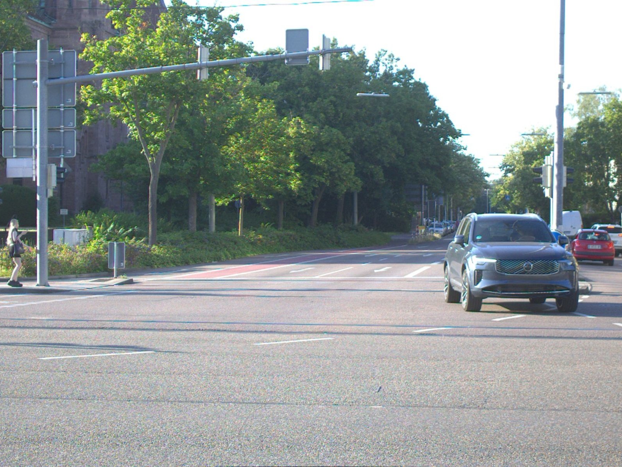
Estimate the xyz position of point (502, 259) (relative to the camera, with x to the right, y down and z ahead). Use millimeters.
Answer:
(3309, 445, 23048)

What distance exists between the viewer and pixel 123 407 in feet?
34.1

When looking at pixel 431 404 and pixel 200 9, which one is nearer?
pixel 431 404

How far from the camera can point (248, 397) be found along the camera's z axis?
35.8 ft

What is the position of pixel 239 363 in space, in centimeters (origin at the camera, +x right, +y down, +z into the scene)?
(-74, 134, 1386)

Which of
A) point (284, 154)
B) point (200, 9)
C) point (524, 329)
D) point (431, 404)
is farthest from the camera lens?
point (284, 154)

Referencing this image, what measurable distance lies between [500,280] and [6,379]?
40.7 ft

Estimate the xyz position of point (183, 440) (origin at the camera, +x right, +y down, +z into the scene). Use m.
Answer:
(-0.85, 1.37, 8.87)

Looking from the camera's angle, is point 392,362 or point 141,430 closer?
point 141,430

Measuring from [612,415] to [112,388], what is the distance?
4.22 metres

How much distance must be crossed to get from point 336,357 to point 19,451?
21.5ft

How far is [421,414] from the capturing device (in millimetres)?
10141

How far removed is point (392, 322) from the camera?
20.6 metres

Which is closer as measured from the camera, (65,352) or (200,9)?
(65,352)

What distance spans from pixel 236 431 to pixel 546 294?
559 inches

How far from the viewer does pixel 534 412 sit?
34.1ft

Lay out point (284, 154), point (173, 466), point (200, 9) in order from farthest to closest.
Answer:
1. point (284, 154)
2. point (200, 9)
3. point (173, 466)

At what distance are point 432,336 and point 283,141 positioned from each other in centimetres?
5547

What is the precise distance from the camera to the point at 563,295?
22.9 m

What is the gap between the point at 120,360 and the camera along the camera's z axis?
1404cm

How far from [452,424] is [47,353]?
6506mm

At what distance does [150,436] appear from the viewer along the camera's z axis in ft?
29.9

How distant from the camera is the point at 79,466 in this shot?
8.07 metres
